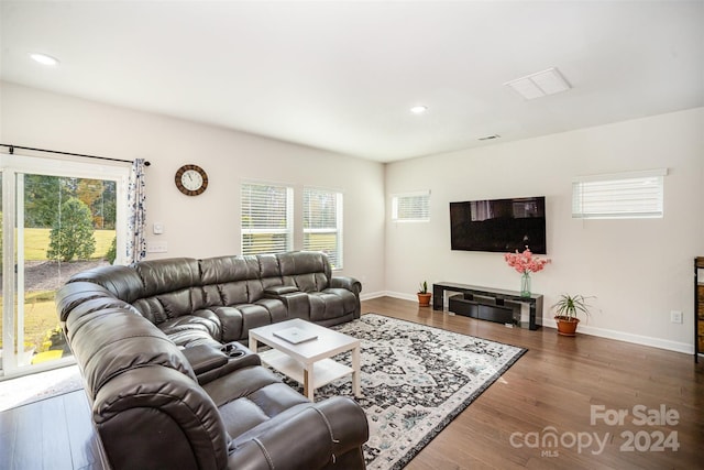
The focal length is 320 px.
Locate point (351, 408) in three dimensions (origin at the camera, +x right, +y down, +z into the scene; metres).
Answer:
(0.00, 0.72, 1.35)

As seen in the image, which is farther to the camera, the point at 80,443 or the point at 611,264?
the point at 611,264

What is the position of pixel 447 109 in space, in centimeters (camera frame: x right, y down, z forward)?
(104, -137, 354)

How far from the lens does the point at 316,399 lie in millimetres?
2598

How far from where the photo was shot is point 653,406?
2.49 meters

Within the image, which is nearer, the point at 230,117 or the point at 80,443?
the point at 80,443

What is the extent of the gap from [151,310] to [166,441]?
274cm

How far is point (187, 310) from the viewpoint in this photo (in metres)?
3.48

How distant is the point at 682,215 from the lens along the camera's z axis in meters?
3.61

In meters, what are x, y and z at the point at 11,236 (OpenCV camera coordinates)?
(-3.12, 0.01, 2.97)

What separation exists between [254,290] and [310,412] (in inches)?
118

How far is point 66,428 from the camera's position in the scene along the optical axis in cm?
192

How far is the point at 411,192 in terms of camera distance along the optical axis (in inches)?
242

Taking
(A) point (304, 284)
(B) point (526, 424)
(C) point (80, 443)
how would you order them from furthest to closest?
(A) point (304, 284)
(B) point (526, 424)
(C) point (80, 443)

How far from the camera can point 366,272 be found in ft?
20.6

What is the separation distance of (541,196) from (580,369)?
7.76 feet

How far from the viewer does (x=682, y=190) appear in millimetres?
3609

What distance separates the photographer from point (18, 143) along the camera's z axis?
2.96 meters

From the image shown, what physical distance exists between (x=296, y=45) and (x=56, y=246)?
310 centimetres

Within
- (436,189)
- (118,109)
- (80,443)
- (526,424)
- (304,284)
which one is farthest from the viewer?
(436,189)

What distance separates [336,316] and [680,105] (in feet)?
14.8

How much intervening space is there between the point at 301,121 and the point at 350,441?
11.6ft

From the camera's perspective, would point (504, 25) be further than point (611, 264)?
No
